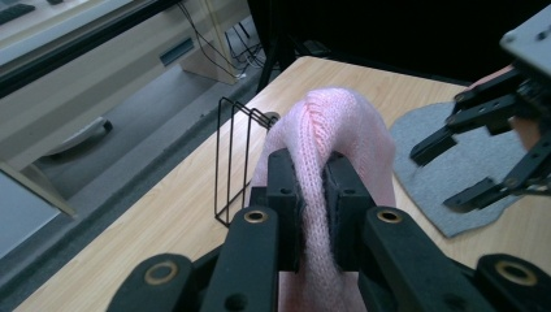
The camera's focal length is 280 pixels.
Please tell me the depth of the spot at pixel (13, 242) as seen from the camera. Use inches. approximately 46.4 in
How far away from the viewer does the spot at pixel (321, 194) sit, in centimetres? approximately 9.2 cm
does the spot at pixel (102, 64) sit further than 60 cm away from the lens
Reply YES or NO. YES
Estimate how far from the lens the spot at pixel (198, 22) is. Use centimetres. approximately 150.5 cm
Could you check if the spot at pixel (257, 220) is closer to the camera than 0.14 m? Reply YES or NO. YES
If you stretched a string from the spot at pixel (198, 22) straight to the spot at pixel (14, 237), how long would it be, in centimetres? approximately 129.8 cm
